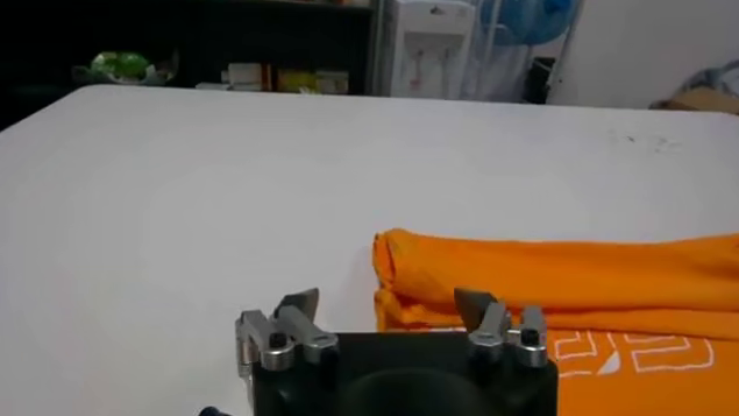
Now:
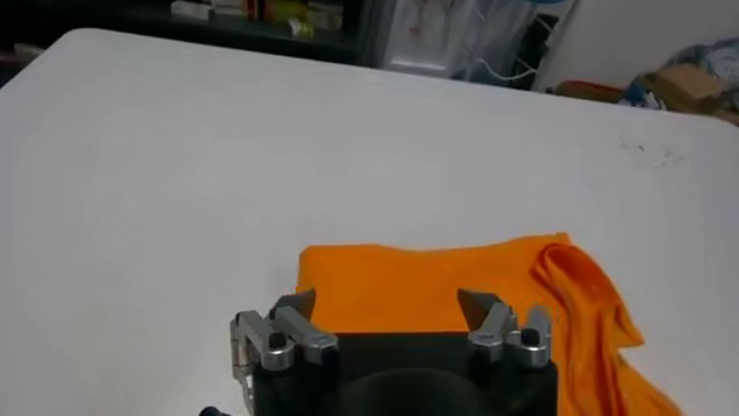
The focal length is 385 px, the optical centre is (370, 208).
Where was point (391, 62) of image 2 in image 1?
hidden
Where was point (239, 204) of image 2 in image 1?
[202, 198]
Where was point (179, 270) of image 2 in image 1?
[132, 250]
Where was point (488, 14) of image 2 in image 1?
[486, 64]
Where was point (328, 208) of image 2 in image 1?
[290, 198]
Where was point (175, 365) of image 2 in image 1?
[107, 324]
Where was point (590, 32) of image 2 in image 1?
[591, 68]
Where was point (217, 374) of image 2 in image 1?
[147, 332]
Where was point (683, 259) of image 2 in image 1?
[680, 228]
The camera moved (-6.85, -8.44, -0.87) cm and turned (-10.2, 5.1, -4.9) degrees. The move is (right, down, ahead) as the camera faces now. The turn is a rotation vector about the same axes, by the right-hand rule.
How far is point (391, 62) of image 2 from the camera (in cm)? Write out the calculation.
Same point in image 1: hidden, so can't triangulate
Estimated depth ≈ 149.1 cm
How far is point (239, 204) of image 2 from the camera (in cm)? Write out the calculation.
Same point in image 1: (202, 198)
Lens distortion: small
Corrected for the turn = (202, 198) rotated by (10.2, -5.1, 4.9) degrees = (159, 109)
Shift in y = 109 - 204 = -95 px
Pixels from centre = 109 - 208 = -99 px
Depth = (focal length · move down - pixels from centre · move ahead) / shift = (385 · (-8.44) - (-99) · (-0.87)) / (-95) = (-3249.4 - 86.13) / (-95) = -3335.53 / (-95) = 35.1 cm
